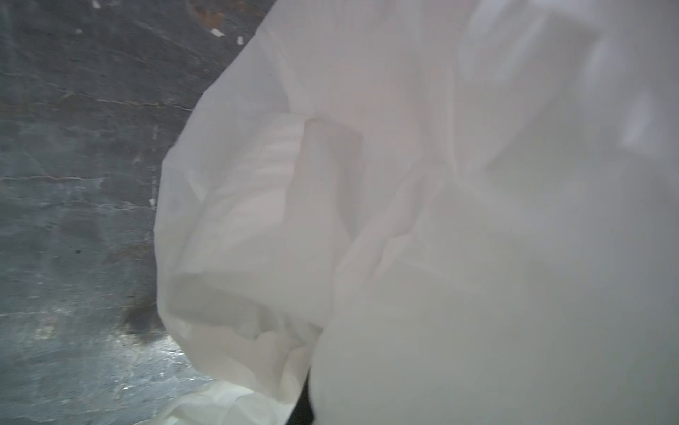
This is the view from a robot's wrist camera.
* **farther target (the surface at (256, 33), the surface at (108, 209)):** The surface at (256, 33).
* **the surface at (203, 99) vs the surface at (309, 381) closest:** The surface at (309, 381).
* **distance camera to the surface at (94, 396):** 14.9 cm.
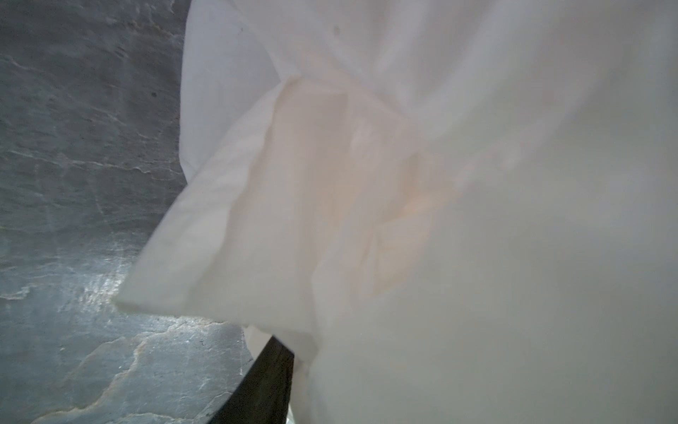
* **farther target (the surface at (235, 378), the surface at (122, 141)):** The surface at (235, 378).
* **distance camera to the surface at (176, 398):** 13.4 cm.
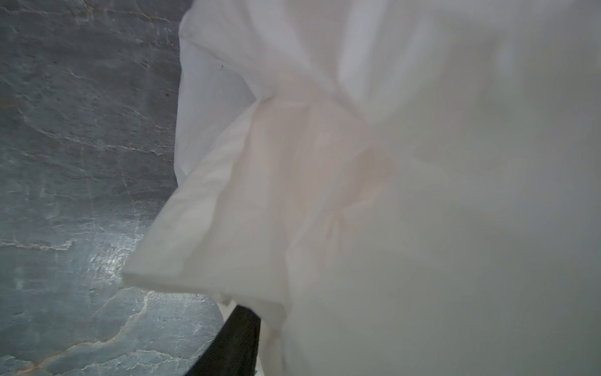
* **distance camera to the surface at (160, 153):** 13.1 cm.
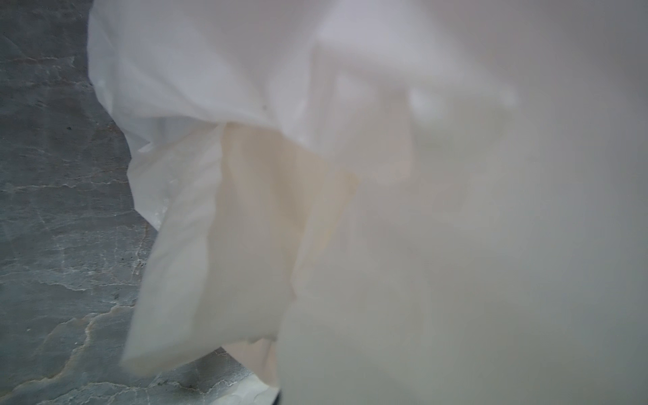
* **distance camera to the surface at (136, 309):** 13.0 cm.
